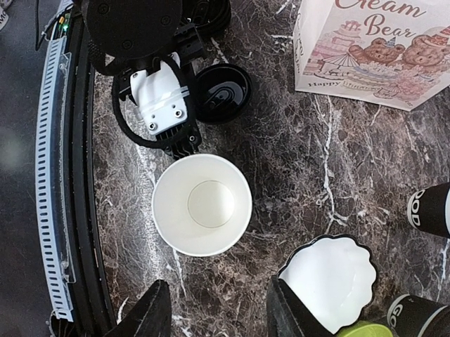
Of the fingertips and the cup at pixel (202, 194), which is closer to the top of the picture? The cup at pixel (202, 194) is nearer the top of the picture than the fingertips.
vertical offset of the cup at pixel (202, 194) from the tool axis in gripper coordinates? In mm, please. It's 77 millimetres down in the gripper's frame.
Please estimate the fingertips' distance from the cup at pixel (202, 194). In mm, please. It measures 219 millimetres.
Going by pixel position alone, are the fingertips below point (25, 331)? No.
